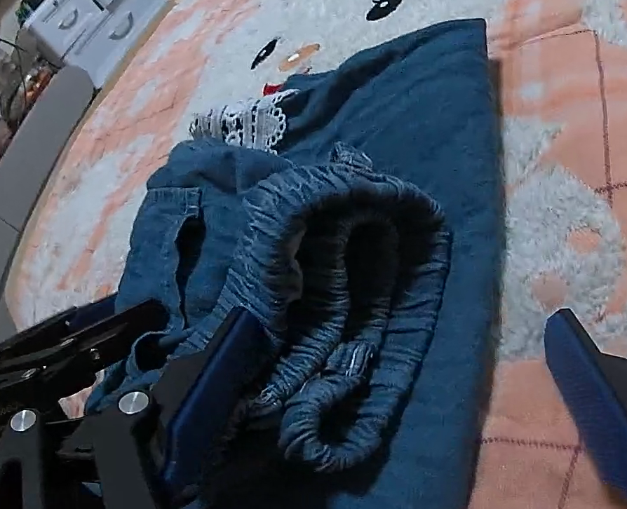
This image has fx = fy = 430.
[request] Which object, the spot at pixel [468, 123] or the spot at pixel [287, 207], has more distance to the camera? Answer in JSON.
[reply] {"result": "spot at pixel [468, 123]"}
[request] Guess how far the spot at pixel [243, 289] is from the lens. Use mm. Answer in JSON.
[reply] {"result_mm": 120}
[request] How much deeper does the spot at pixel [90, 185] sit in the image than the spot at pixel [263, 31], in mm? Answer in JSON.
[reply] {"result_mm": 111}
[request] what's the gap in depth from the spot at pixel [446, 442] to the spot at pixel [44, 245]
Use mm. Answer in JSON.
[reply] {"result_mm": 383}
[request] Taking depth into account, what's the distance between the spot at pixel [243, 289] and the spot at pixel [468, 123], in mm? Answer in JSON.
[reply] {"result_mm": 91}
[request] For the log: distance between the spot at pixel [90, 185] and the spot at pixel [44, 245], in mm? Answer in JSON.
[reply] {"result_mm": 113}
[request] Tell me how far it is between the spot at pixel [263, 31] and the spot at pixel [446, 442]. Use mm. Answer in JSON.
[reply] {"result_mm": 358}
